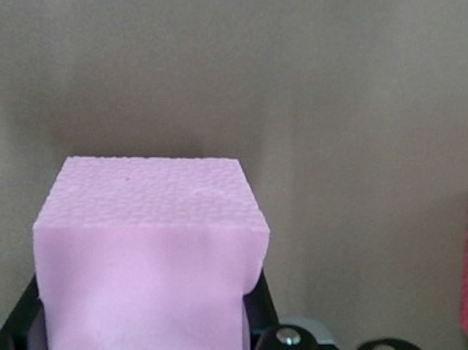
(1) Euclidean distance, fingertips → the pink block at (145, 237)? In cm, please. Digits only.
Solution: 4.3
